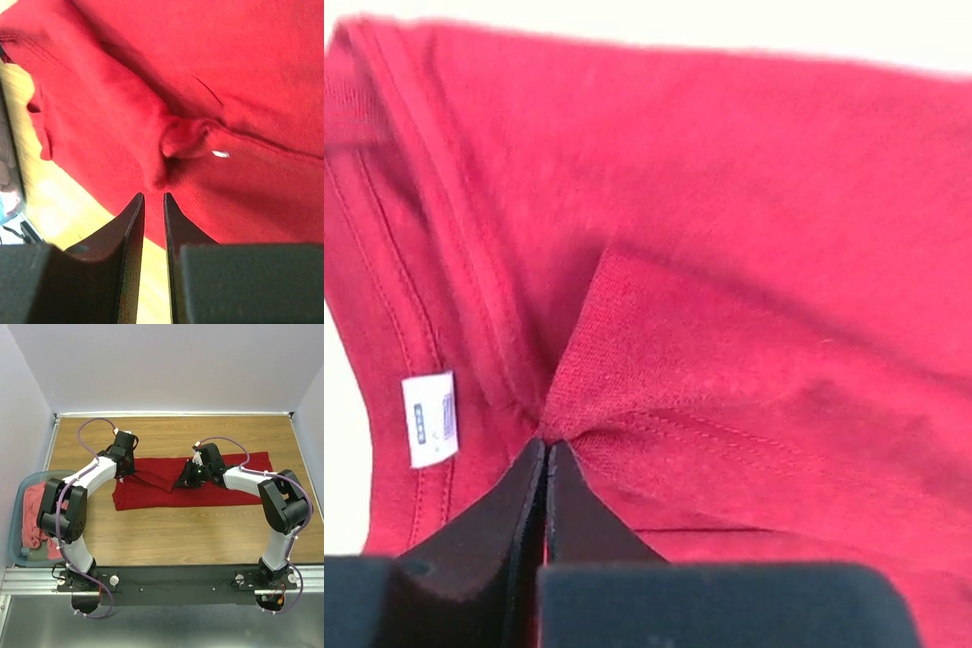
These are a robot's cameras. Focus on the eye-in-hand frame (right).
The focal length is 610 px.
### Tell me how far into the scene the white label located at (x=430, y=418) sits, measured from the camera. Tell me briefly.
The depth of the white label located at (x=430, y=418) is 18.3cm.

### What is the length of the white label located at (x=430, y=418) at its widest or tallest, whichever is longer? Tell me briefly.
From one end to the other, the white label located at (x=430, y=418) is roughly 2.7cm.

